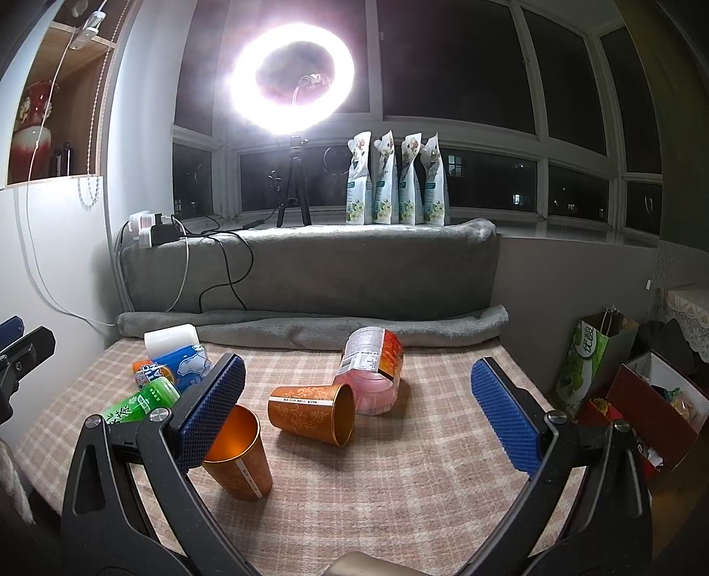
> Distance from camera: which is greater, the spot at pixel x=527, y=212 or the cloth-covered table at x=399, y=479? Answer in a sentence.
Of the spot at pixel x=527, y=212 and the cloth-covered table at x=399, y=479, the camera is farther from the spot at pixel x=527, y=212.
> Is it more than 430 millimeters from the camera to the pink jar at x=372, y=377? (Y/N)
N
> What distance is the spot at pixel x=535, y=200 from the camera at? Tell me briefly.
The spot at pixel x=535, y=200 sits 1193 millimeters from the camera.
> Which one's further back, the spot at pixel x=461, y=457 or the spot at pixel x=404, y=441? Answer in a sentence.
Of the spot at pixel x=461, y=457 and the spot at pixel x=404, y=441, the one sitting further away is the spot at pixel x=404, y=441.
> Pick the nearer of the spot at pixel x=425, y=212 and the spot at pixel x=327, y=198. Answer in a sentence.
Between the spot at pixel x=327, y=198 and the spot at pixel x=425, y=212, the nearer to the camera turns out to be the spot at pixel x=425, y=212.
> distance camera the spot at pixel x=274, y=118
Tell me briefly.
The depth of the spot at pixel x=274, y=118 is 486 millimeters.
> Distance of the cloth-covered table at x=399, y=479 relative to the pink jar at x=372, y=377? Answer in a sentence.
As the crow flies, the pink jar at x=372, y=377 to the cloth-covered table at x=399, y=479 is 118 millimeters.
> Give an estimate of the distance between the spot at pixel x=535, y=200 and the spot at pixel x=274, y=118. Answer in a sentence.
The 3D distance between the spot at pixel x=535, y=200 and the spot at pixel x=274, y=118 comes to 1334 millimeters.
